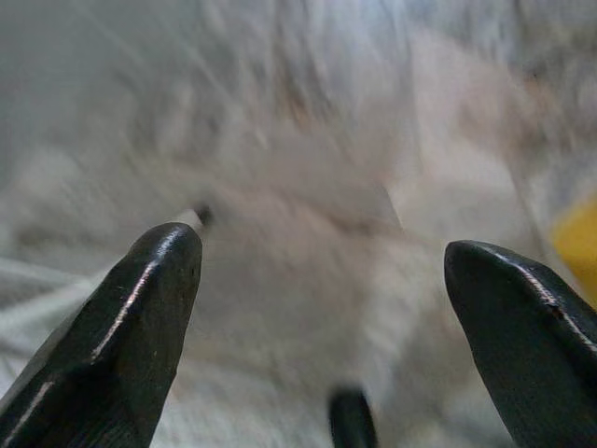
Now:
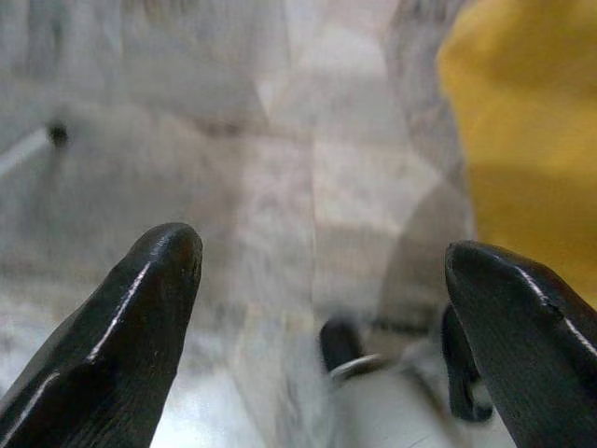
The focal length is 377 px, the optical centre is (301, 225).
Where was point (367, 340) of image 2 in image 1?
out of view
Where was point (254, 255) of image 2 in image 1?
[380, 354]
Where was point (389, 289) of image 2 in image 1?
hidden
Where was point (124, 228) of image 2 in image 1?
[255, 311]
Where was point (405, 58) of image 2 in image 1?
[531, 178]
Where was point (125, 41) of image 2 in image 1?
[271, 140]
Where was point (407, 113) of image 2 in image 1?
[534, 229]
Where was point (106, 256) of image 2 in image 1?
[235, 337]
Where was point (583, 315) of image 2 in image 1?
on the gripper
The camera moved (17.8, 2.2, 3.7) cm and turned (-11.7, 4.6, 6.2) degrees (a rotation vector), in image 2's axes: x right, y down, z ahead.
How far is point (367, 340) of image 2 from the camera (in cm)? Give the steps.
Match in image 1: out of view, so can't triangulate
Estimated depth ≈ 62.5 cm
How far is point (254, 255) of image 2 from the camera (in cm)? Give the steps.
Match in image 1: (380, 354)
Lens distortion: small
Without the rotation = (380, 354) rotated by (11.7, -4.6, -6.2) degrees = (355, 264)
Shift in x = 355 - 254 = 101 px
Pixels from centre = 355 - 301 = 54 px
Depth = (focal length × move right - pixels from centre × move ahead) / shift = (377 × 17.8 - 54 × 3.7) / 101 = (6710.6 - 199.8) / 101 = 6510.8 / 101 = 64.5 cm
